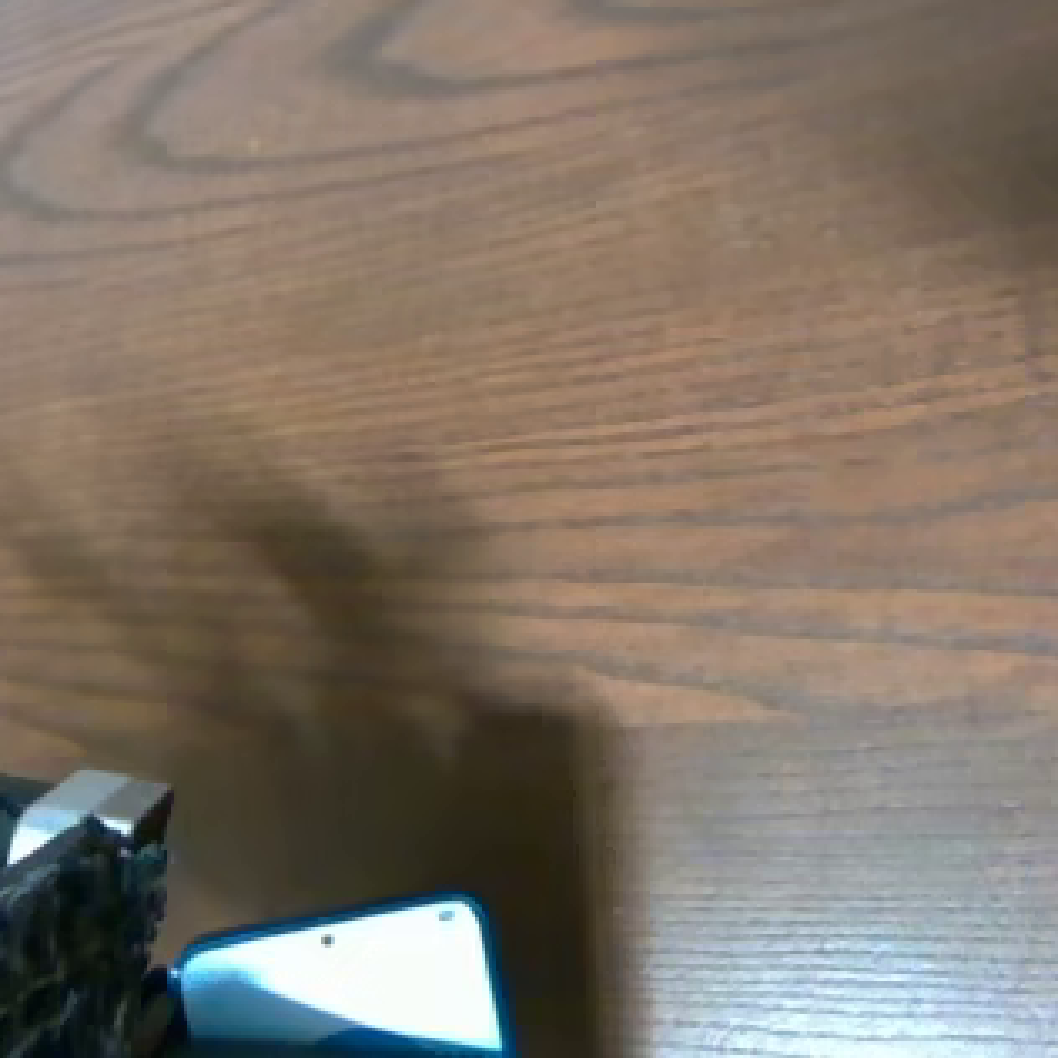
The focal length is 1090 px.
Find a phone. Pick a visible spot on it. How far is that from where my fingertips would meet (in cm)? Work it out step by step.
Where the fingertips would meet: at (583, 896), depth ≈ 9.5 cm
Phone: at (346, 1002), depth ≈ 26.0 cm
Forward = object depth − fingertip depth = 26.0 − 9.5 = 16.5 cm
Right of the fingertips ≈ -5.7 cm
Down from the fingertips ≈ 8.7 cm
Distance = √(forward² + right² + down²) = √(16.5² + (-5.7)² + 8.7²) = 19.5 cm
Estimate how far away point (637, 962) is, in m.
0.311
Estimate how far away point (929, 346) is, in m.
0.303
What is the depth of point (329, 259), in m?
0.395
